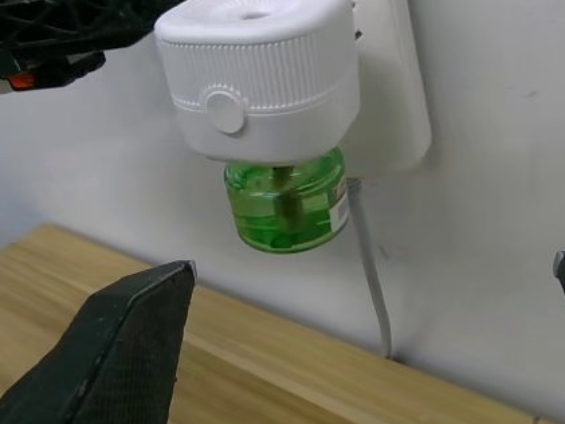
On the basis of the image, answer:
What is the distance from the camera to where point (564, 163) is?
0.221 m

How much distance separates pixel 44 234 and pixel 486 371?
0.468 m

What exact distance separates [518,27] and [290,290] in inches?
10.96

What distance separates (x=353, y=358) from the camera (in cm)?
35.0

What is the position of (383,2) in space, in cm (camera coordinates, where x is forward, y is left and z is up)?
(20.5, -4.0, 8.3)

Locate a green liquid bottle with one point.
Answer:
[285, 207]

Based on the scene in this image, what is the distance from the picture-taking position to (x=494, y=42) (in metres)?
0.209

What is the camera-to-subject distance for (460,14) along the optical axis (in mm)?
209

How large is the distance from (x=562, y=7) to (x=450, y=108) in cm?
6.4

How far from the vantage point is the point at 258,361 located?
0.370 metres

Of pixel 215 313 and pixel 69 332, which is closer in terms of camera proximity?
pixel 69 332

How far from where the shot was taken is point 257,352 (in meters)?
0.377

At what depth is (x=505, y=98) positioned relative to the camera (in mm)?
220

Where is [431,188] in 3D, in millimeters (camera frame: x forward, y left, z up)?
(271, -79, 12)

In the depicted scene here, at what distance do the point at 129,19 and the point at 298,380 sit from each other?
24.6 cm

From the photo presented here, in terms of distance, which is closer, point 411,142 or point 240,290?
point 411,142

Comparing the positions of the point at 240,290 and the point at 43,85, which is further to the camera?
the point at 240,290

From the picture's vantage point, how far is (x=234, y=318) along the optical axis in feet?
1.342
